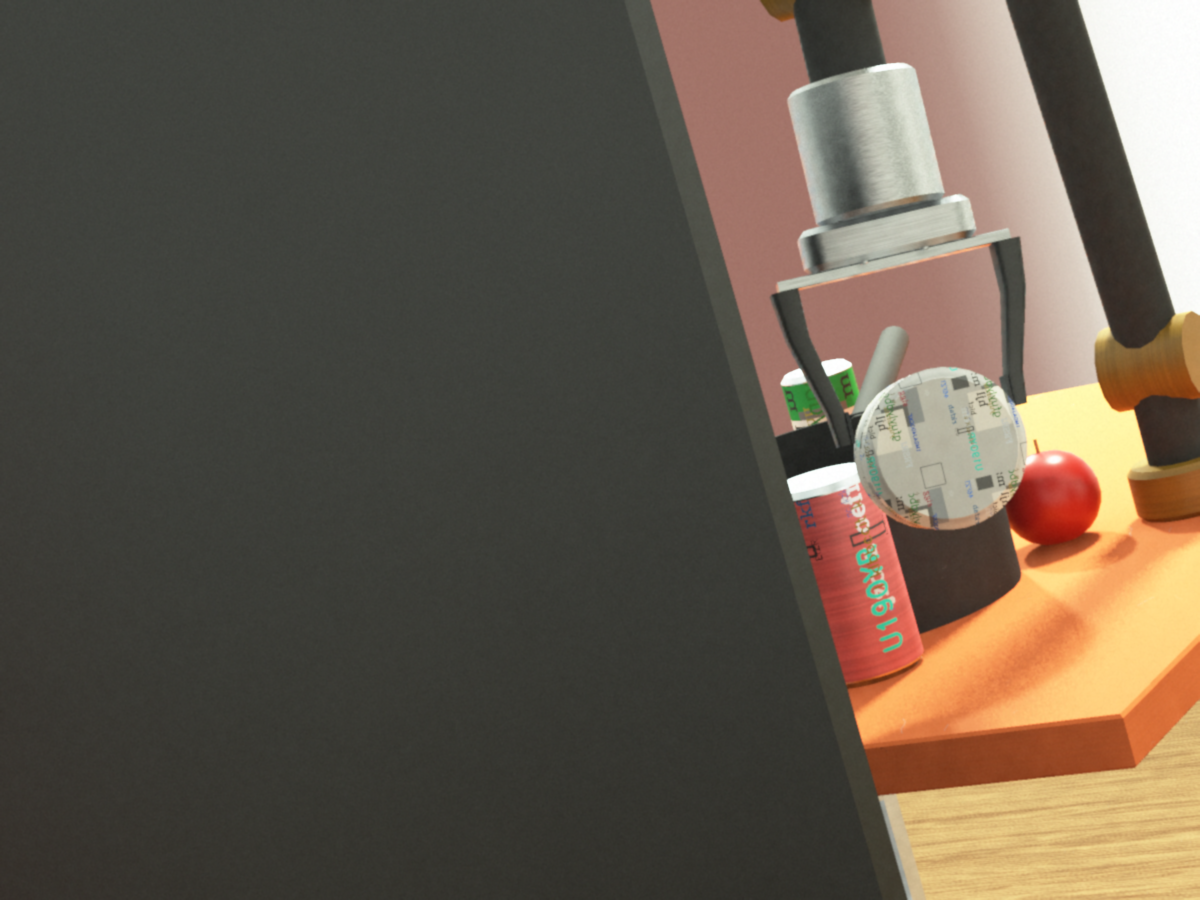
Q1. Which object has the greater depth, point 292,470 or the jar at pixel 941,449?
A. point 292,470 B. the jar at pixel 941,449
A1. B

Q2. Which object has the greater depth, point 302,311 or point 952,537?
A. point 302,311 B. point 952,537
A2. B

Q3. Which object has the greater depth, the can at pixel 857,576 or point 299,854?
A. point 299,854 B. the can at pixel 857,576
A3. B

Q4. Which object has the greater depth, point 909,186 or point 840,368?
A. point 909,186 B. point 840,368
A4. B

